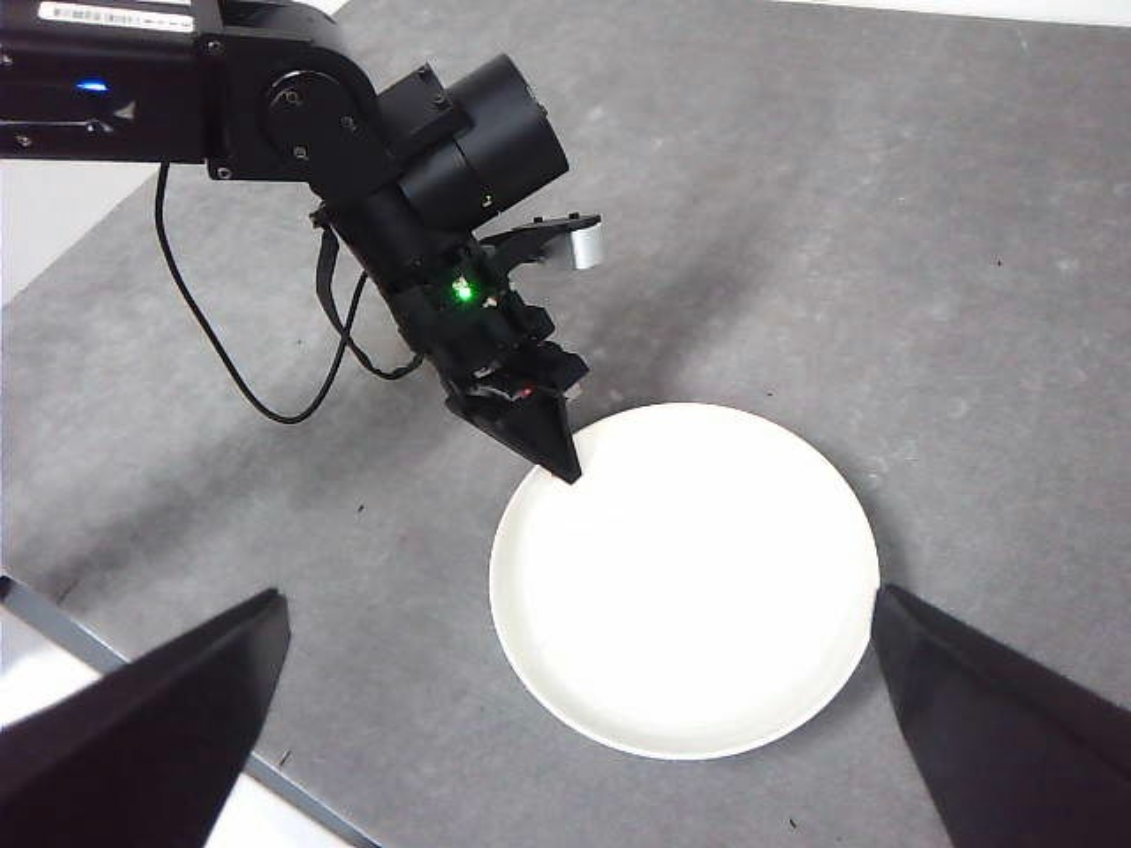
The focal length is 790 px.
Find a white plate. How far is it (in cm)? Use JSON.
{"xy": [684, 592], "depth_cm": 45.0}
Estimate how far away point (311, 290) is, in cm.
66.6
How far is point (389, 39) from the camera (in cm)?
87.3
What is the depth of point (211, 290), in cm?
69.5
